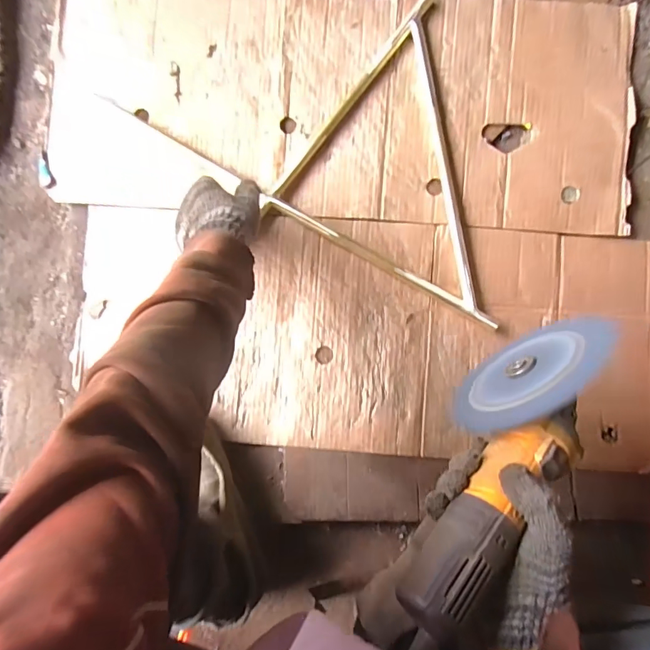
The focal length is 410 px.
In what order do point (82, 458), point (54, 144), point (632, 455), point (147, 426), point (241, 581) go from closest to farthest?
1. point (82, 458)
2. point (147, 426)
3. point (241, 581)
4. point (632, 455)
5. point (54, 144)

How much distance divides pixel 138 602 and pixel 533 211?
640mm

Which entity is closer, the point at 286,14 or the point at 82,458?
the point at 82,458

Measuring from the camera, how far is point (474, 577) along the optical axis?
30.2cm

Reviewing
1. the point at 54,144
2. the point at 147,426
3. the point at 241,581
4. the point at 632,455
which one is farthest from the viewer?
the point at 54,144

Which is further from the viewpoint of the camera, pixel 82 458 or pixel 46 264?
pixel 46 264

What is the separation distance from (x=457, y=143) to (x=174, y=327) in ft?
1.647

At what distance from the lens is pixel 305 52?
63.7 centimetres

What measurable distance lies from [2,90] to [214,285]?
1.981 feet

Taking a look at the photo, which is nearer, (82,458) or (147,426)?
(82,458)

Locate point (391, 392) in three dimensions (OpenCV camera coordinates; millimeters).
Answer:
(95, 99, 588)

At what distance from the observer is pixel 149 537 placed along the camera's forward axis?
0.193 meters

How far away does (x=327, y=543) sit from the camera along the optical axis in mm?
598

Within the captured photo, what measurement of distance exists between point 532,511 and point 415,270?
0.365 m

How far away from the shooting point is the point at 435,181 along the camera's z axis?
0.612 metres

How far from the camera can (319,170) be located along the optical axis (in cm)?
62.0

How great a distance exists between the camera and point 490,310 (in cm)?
59.7

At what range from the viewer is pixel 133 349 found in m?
0.272

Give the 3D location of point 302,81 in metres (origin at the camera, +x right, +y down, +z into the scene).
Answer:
(-0.034, -0.350, 0.634)

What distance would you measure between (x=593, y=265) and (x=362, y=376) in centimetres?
36.2

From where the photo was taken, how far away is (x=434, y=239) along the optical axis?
60.9 cm

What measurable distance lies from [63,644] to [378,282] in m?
0.526

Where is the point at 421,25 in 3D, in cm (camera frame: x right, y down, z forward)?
(13.4, -41.4, 61.9)
